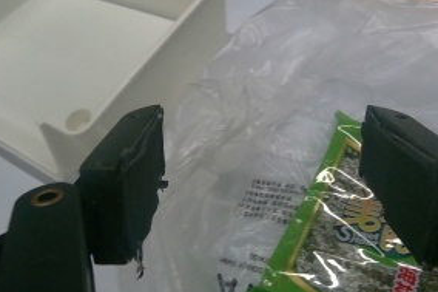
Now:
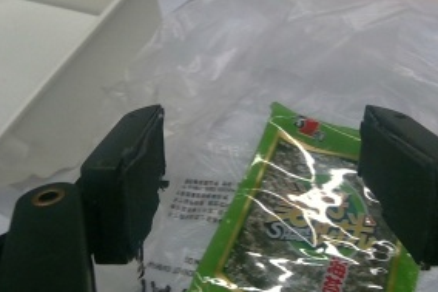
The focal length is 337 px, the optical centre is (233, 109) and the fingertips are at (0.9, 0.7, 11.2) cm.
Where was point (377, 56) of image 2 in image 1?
out of view
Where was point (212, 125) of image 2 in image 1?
[275, 129]
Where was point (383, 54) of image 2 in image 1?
out of view
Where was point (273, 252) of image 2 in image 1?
[342, 254]
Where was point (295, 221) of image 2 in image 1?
[363, 226]
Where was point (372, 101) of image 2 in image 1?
[433, 116]
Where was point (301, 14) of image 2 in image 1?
[376, 28]
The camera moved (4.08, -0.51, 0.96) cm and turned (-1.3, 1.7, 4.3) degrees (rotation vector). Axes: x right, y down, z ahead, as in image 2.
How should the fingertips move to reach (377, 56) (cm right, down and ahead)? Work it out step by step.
In image 1: out of view, so can't triangulate
Estimated depth ≈ 20.1 cm
Right of the camera = (x − centre x) × depth / focal length = (377 − 233) × 20.1 / 337 = 8.6 cm
Down from the camera = (y − centre y) × depth / focal length = (56 − 109) × 20.1 / 337 = -3.2 cm
Offset = (right, down, depth) − fingertips = (8.6, -3.2, 20.1) − (0.9, 0.7, 11.2) = (7.7, -3.9, 8.9) cm
If I closed now, would that point be between the fingertips? no
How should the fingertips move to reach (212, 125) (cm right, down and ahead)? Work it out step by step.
In image 1: (275, 129)
Lens distortion: small
Without the rotation = (275, 129) rotated by (1.3, -1.7, -4.3) degrees = (266, 118)
Shift in x = 266 − 212 = 54 px
Pixels from centre = 266 − 233 = 33 px
Depth = (focal length × move right − pixels from centre × move ahead) / shift = (337 × 4.08 − 33 × 0.96) / 54 = (1374.96 − 31.68) / 54 = 1343.28 / 54 = 24.9 cm
Right of the camera = (x − centre x) × depth / focal length = (212 − 233) × 24.9 / 337 = -1.6 cm
Down from the camera = (y − centre y) × depth / focal length = (125 − 109) × 24.9 / 337 = 1.2 cm
Offset = (right, down, depth) − fingertips = (-1.6, 1.2, 24.9) − (0.9, 0.7, 11.2) = (-2.5, 0.5, 13.7) cm
If I closed now, would that point be between the fingertips? no
